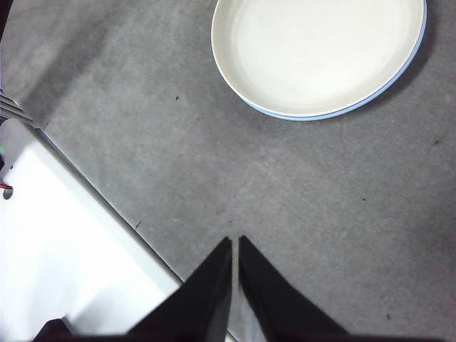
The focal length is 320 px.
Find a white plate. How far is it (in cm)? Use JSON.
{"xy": [301, 60], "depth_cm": 33.7}
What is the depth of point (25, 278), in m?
0.403
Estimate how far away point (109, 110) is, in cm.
42.6
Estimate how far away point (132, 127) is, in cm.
40.6
